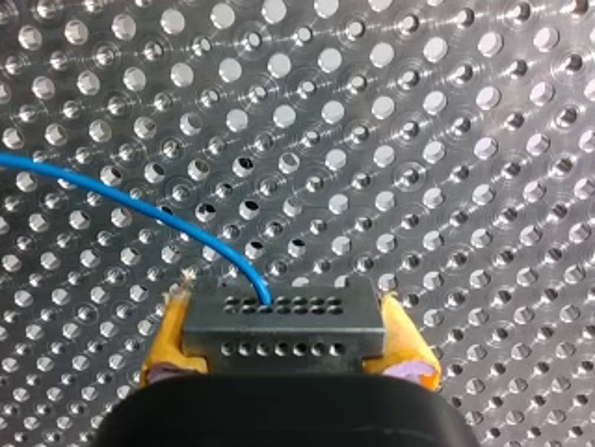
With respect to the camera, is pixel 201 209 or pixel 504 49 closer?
pixel 504 49

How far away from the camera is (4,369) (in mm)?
295

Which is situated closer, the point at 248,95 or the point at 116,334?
the point at 248,95

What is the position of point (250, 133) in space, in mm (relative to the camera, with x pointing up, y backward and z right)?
(38, -236, -20)

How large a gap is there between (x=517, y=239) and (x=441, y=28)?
0.095 meters

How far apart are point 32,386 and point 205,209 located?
14.7cm

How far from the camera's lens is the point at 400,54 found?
221mm

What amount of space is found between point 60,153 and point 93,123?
2.2cm

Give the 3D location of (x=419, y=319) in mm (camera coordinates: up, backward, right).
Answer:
(-45, -267, 58)

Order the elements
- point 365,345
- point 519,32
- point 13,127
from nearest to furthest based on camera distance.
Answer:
point 365,345 → point 519,32 → point 13,127

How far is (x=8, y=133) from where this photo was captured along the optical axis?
0.797ft

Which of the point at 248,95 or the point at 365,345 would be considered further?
the point at 248,95

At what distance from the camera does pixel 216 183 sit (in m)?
0.246

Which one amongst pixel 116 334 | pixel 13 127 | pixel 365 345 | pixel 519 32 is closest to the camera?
pixel 365 345

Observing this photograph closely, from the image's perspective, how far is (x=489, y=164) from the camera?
23.6 centimetres

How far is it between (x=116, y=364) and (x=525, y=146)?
223 millimetres

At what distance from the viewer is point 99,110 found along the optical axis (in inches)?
9.32

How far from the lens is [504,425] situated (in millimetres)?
288

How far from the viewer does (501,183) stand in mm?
239

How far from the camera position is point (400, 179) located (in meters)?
0.241

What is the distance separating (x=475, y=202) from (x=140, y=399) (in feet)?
0.632

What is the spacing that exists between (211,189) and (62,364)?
0.433 feet

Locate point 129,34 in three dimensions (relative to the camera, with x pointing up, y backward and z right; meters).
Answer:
(0.075, -0.224, -0.067)
